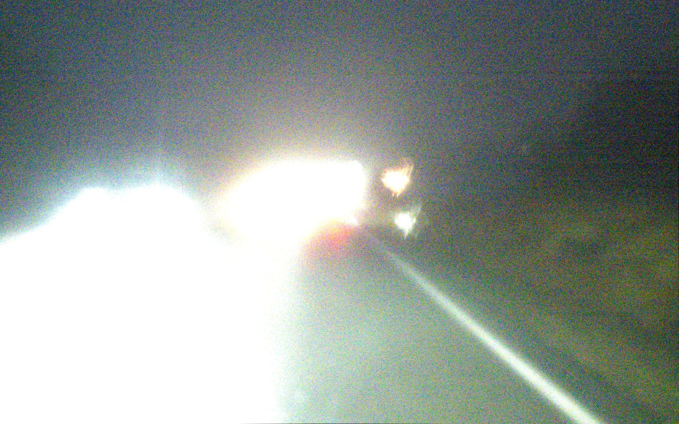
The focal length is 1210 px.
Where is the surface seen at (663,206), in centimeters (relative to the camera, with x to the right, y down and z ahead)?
(712, -3, 2646)

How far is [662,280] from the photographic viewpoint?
2022cm

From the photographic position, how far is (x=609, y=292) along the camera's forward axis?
20.7m

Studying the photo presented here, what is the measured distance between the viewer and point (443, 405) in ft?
28.8

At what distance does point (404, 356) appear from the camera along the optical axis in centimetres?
1132

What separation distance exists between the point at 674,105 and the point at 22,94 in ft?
82.9

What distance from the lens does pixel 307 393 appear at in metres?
9.24

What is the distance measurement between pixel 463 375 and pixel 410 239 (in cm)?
3375

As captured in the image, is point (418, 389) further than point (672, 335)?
No

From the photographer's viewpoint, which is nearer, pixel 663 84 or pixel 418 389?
pixel 418 389

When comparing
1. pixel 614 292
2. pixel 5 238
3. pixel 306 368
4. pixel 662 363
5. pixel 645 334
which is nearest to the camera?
pixel 306 368

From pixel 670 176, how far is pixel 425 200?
18678mm

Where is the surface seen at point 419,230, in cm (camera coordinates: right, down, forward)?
(298, 81, 4372)

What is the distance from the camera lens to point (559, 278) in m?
24.4

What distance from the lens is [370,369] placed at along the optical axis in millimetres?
10734

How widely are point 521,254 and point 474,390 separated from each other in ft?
75.3

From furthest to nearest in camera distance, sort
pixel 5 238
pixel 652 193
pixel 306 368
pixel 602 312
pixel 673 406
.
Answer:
pixel 5 238 > pixel 652 193 > pixel 602 312 > pixel 306 368 > pixel 673 406

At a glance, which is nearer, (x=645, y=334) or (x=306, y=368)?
(x=306, y=368)

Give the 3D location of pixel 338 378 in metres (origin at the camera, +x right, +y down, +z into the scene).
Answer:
(0.01, 1.41, 10.07)

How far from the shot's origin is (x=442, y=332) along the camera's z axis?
43.6ft

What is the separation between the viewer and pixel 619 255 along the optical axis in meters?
24.1

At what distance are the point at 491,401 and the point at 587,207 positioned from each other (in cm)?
2544

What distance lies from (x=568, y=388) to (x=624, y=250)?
49.9 ft
